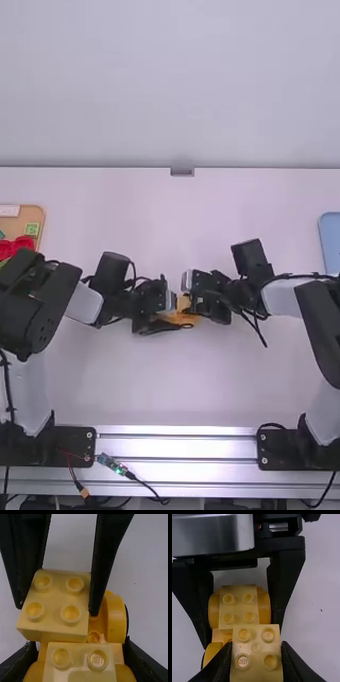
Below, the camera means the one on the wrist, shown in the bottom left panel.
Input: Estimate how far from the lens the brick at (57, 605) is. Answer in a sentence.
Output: From the lens, the brick at (57, 605) is about 6.8 cm away.
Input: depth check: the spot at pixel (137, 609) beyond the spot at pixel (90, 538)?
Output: no
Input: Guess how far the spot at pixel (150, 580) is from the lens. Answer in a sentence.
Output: The distance between the lens and the spot at pixel (150, 580) is 14.0 cm.
